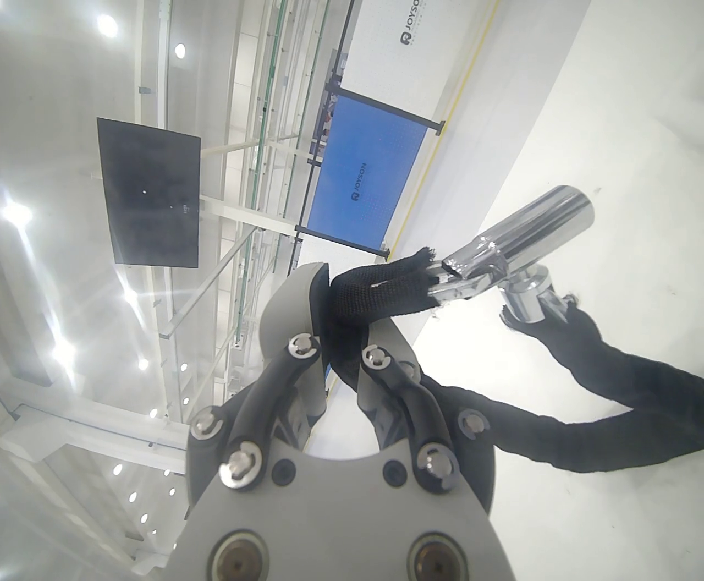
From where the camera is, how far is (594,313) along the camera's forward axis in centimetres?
23.9

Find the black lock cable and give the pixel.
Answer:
(605,380)

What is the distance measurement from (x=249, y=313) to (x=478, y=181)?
4.597 meters

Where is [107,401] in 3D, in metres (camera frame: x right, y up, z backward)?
(-3.582, -1.698, -3.808)

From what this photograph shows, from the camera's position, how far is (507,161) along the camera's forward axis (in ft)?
4.923

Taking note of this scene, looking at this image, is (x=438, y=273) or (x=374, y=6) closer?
(x=438, y=273)

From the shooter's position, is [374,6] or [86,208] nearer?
[374,6]

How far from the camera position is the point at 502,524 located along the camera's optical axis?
264mm

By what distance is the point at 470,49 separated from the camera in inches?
92.37

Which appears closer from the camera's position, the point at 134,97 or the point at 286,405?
the point at 286,405

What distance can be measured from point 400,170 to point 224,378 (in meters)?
5.309

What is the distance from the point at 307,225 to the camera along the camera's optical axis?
326.2 cm

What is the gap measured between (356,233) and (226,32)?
3.278 metres

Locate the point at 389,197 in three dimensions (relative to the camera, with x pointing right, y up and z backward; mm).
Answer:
(561, 1105, -3104)

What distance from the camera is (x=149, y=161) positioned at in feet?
8.438

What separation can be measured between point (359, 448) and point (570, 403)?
2638 mm

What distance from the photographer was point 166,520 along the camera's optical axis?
15.621ft

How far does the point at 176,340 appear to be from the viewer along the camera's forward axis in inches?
182.95
